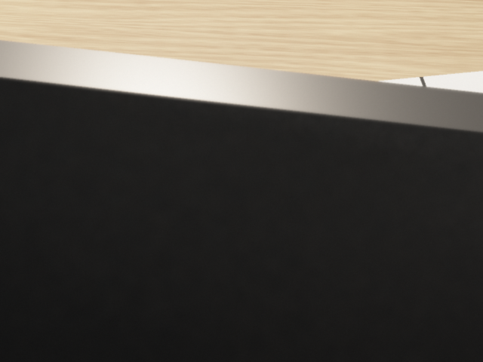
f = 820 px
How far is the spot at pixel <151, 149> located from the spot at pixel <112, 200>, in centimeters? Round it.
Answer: 2 cm.
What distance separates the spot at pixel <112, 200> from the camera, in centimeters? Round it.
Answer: 16 cm.
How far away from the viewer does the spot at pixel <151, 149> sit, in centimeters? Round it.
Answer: 14 cm.
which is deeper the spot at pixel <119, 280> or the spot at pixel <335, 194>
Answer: The spot at pixel <119, 280>.
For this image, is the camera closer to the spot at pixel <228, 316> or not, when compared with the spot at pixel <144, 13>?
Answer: Yes.
